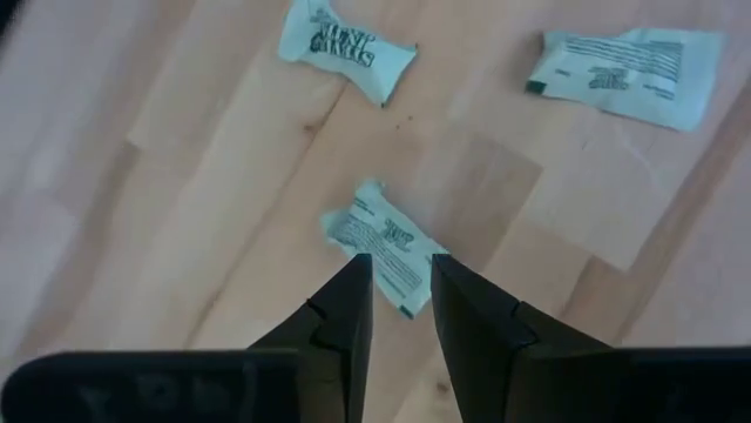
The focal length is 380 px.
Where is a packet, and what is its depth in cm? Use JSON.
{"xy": [640, 74], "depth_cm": 13.6}
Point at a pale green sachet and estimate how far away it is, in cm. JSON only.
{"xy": [343, 48], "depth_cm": 15.5}
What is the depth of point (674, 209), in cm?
13.6
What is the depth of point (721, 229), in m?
0.13
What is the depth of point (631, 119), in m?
0.14
